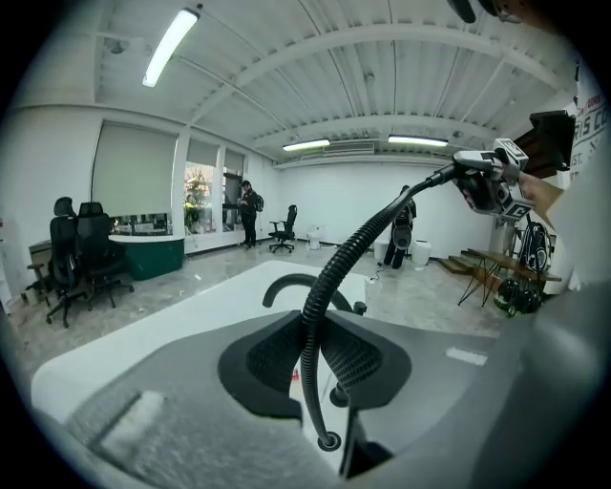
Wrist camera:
The depth of the spot at (279, 201) is 4.93 metres.
Comparing the spot at (233, 353) and the spot at (251, 218), the more distant object is the spot at (251, 218).
The depth at the spot at (200, 318) is 0.53 metres.
